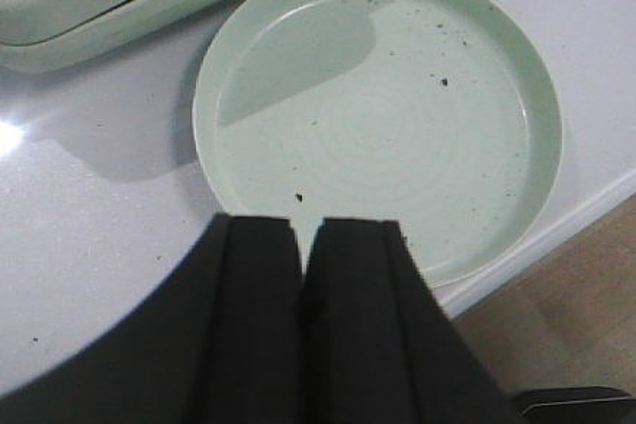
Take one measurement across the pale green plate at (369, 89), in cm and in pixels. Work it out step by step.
True size ~ 18.6 cm
Edges: (201, 70), (557, 159)
Size in pixels = sqrt((557 - 201)**2 + (159 - 70)**2) = 367 px
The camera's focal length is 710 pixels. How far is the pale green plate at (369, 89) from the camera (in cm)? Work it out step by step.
Distance = focal length * true size / size in pixels = 710 * 18.6 / 367 = 36.0 cm
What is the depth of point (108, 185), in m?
0.358
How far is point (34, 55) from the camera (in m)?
0.329
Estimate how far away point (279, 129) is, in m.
0.372
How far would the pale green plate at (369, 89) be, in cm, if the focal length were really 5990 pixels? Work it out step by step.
Distance = focal length * true size / size in pixels = 5990 * 18.6 / 367 = 303.6 cm
